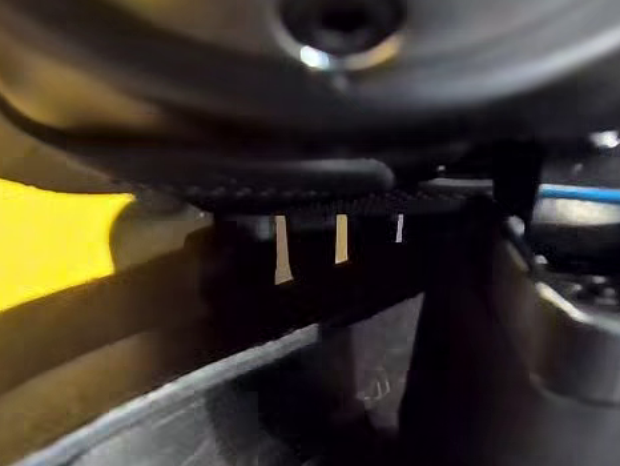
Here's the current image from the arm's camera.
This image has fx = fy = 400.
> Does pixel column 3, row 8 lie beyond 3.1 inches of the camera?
No.
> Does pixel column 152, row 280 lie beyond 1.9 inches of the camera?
Yes.
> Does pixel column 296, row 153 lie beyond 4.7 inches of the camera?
No.
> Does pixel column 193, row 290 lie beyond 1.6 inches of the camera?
Yes.
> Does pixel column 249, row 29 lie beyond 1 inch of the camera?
Yes.
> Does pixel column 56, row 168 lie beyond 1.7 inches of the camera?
Yes.
